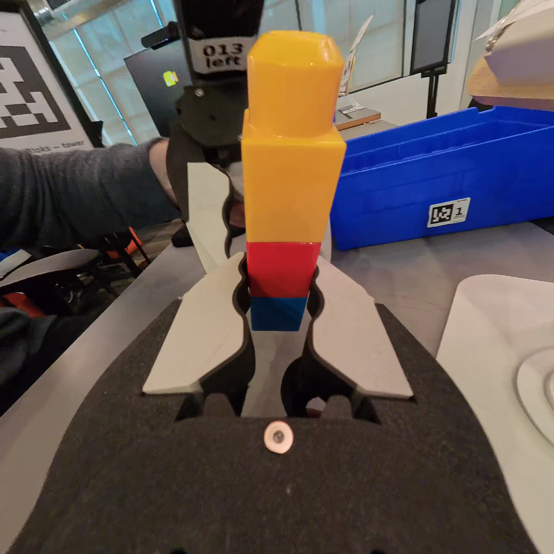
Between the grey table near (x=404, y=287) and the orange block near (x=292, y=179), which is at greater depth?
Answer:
The grey table.
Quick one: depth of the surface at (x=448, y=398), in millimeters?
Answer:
Approx. 61 mm.
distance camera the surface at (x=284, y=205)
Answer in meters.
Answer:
Approx. 0.082 m.
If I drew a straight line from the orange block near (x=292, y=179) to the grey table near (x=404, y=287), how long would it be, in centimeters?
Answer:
Approx. 21.4 cm.
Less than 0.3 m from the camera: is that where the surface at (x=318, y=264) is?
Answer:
Yes.
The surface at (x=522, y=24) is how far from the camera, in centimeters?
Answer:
Approx. 9.5 cm.
